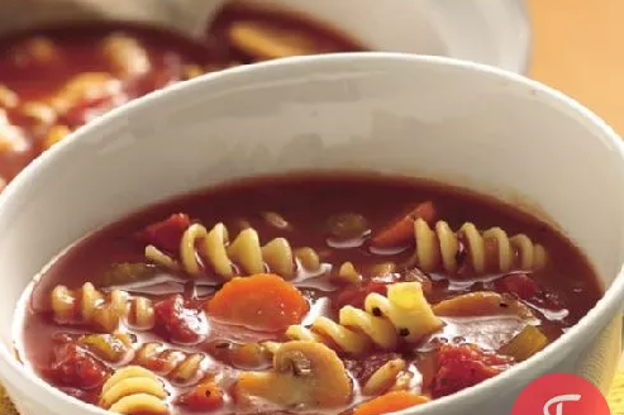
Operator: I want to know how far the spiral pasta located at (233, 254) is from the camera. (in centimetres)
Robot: 51.8 cm
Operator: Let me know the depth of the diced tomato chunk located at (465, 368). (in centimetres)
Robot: 45.5 cm
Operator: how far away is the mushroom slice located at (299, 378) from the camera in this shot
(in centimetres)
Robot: 45.5 cm
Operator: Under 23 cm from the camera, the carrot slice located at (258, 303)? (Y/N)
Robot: N
